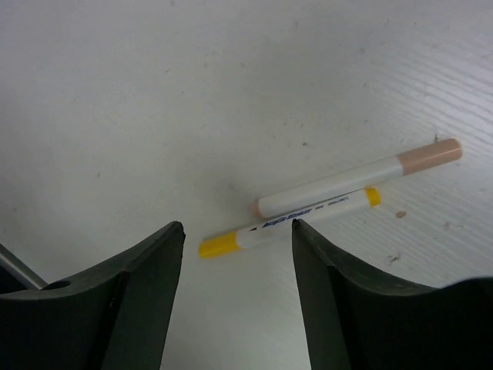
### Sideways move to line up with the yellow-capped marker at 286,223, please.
right by 30 mm

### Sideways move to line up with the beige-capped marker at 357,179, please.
right by 71 mm

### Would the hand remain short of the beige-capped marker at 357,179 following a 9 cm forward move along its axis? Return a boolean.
false

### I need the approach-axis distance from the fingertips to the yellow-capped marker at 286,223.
about 26 mm

